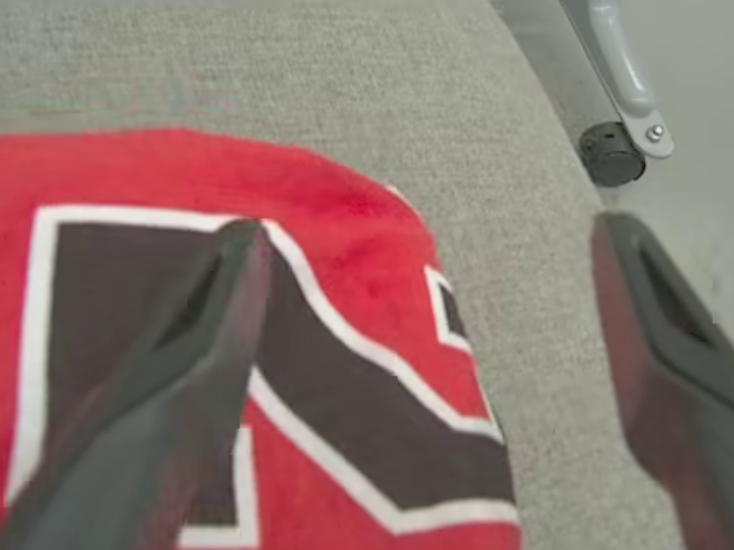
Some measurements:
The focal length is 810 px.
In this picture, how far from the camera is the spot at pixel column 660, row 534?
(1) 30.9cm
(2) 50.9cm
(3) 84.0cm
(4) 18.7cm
(4) 18.7cm
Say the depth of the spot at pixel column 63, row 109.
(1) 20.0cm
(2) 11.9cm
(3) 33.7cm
(1) 20.0cm
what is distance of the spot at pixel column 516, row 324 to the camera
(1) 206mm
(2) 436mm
(1) 206mm
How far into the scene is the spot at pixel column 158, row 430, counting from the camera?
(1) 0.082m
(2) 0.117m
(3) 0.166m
(1) 0.082m
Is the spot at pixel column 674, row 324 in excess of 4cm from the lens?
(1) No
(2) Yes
(2) Yes
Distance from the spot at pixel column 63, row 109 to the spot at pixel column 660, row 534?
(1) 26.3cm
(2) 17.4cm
(2) 17.4cm
